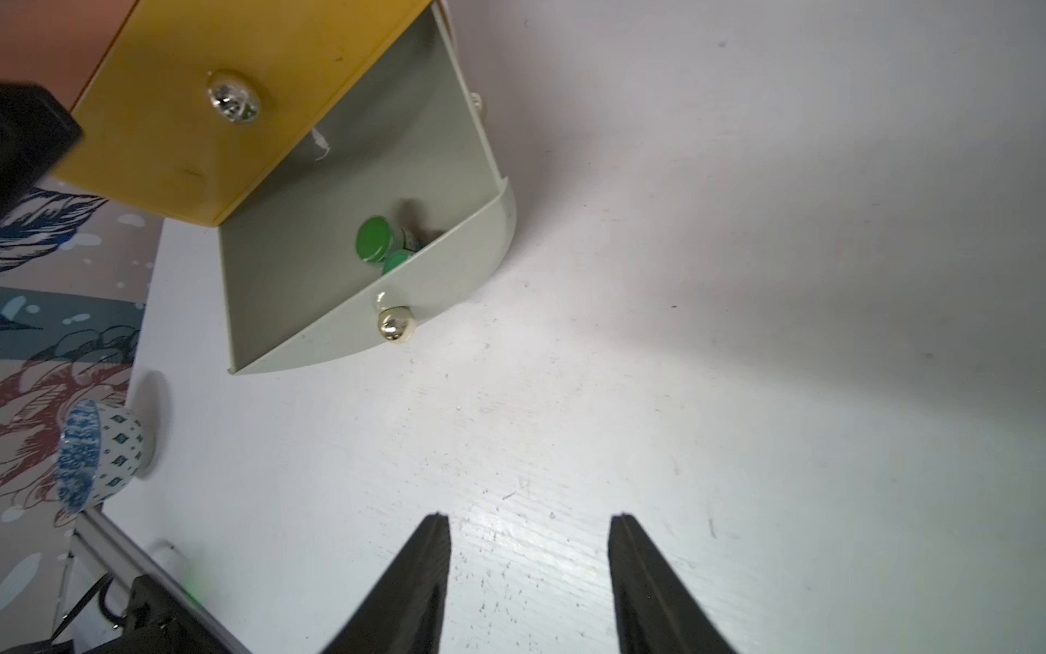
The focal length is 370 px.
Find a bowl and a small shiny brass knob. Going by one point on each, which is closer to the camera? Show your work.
Bowl: at (103, 443), depth ≈ 39.9 cm
Small shiny brass knob: at (230, 94), depth ≈ 18.1 cm
Comparison: 18.1 < 39.9
Closer to the camera: small shiny brass knob
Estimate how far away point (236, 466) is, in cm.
38.1
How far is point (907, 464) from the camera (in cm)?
16.5
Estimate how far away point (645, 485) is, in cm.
21.1
